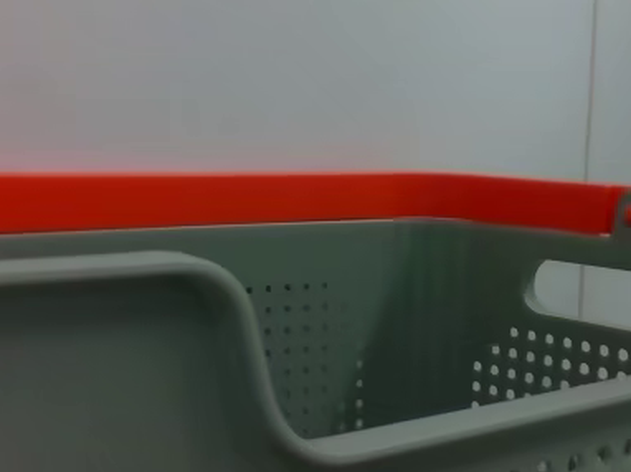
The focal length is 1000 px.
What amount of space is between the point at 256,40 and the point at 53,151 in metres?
0.112

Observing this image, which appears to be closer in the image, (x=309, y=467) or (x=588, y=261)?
(x=309, y=467)

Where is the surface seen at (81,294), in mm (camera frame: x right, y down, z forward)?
(-35, 9, 156)

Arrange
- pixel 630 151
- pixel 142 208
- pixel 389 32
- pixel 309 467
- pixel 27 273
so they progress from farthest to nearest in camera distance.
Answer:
pixel 630 151, pixel 389 32, pixel 142 208, pixel 309 467, pixel 27 273

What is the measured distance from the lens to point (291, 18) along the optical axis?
19.27 inches

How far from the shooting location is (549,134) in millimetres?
608

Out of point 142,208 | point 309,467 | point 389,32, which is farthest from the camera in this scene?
point 389,32

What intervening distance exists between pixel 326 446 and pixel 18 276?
2.57 inches

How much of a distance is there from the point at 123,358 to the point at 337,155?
1.181 feet

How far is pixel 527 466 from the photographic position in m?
0.217

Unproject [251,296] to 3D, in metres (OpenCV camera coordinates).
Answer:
(-0.029, 0.028, 0.470)

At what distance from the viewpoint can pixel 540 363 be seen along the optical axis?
470 millimetres

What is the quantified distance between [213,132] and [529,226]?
0.156m

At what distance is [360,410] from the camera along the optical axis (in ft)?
1.673

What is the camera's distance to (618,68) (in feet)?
2.099

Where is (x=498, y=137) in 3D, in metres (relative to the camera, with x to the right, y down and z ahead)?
(0.107, -0.058, 0.582)

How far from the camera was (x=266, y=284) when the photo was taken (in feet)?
1.553

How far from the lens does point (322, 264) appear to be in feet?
1.607

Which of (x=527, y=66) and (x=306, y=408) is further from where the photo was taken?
(x=527, y=66)

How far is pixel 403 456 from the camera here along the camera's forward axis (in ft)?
0.630

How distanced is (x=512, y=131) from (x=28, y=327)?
47.0 cm

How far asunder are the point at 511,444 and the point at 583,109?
0.449 meters

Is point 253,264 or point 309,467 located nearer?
point 309,467
